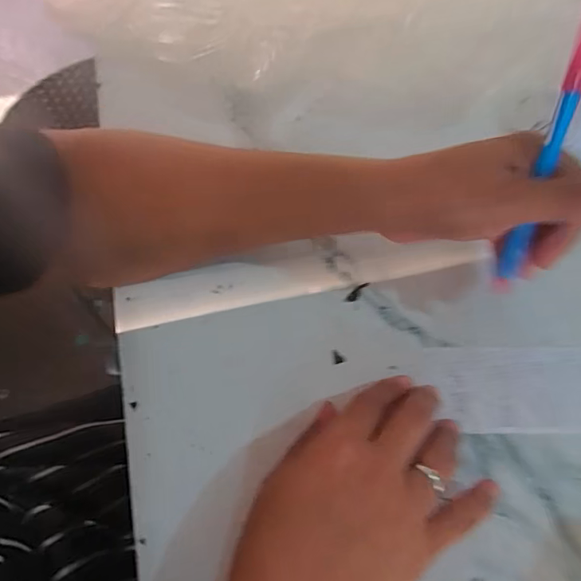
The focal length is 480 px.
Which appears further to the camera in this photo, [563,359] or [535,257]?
[563,359]

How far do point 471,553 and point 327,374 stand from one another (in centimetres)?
12.1

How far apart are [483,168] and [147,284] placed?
0.714ft

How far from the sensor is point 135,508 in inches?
10.58

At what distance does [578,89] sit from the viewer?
20.8 cm

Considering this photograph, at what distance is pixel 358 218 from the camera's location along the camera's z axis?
264mm

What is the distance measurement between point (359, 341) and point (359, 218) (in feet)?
0.268

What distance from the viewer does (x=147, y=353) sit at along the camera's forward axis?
0.992 feet

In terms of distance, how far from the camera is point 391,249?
0.321 m

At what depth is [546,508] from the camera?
0.847 feet

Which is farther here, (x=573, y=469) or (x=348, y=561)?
(x=573, y=469)

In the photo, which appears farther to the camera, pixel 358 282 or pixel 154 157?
pixel 358 282

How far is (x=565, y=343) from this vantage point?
29.9 cm

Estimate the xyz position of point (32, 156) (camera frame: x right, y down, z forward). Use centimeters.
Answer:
(-13.8, -7.2, 25.7)

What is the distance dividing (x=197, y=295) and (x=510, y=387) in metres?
0.205

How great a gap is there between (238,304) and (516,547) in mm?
208

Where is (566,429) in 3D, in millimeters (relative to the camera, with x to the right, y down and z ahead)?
(160, 81, 275)

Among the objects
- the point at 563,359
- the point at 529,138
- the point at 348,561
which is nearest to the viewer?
the point at 348,561

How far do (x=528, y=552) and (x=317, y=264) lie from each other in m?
0.202

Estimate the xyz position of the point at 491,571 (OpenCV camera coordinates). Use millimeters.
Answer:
(104, 145, 249)

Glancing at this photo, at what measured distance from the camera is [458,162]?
24.1 centimetres

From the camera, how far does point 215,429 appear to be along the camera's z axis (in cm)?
28.2

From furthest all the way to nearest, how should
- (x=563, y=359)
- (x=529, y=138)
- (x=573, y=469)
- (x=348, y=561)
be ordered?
(x=563, y=359) > (x=573, y=469) > (x=529, y=138) > (x=348, y=561)
